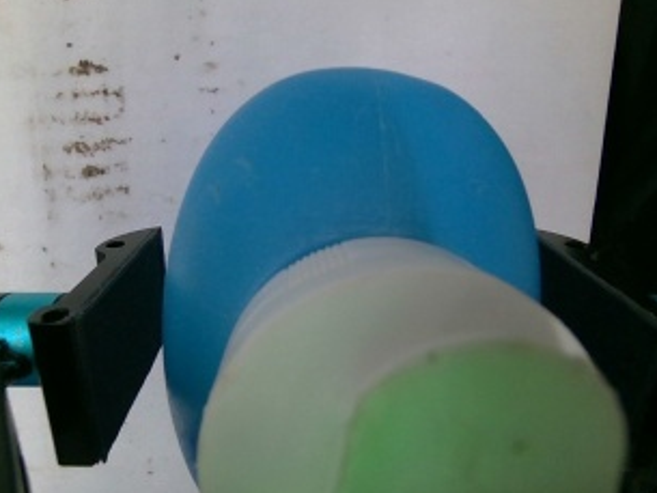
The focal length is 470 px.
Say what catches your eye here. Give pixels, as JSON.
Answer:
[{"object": "white cap", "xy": [412, 399]}, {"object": "blue bottle", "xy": [347, 168]}]

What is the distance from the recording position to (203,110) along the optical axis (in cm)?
20.9

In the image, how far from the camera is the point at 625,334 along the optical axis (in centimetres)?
7.7

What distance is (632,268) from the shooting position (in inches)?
11.50

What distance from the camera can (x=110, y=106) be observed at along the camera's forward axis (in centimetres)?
20.4

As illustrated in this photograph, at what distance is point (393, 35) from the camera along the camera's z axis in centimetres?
21.1

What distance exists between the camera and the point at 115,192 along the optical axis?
0.21m

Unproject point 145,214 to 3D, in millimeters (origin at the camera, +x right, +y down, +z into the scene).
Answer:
(-87, -15, 215)

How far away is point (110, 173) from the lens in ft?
0.69

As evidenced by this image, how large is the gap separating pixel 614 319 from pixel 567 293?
1.2cm

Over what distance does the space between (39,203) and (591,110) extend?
26.3 cm

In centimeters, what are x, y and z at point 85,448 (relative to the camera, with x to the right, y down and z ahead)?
(-4.0, 3.3, 7.3)

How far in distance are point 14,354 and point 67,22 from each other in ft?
0.59

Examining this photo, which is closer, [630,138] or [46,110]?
[46,110]

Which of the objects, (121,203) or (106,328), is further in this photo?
(121,203)

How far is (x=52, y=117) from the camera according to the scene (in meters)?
0.20

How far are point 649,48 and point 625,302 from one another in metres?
0.27

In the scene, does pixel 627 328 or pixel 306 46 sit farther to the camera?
pixel 306 46
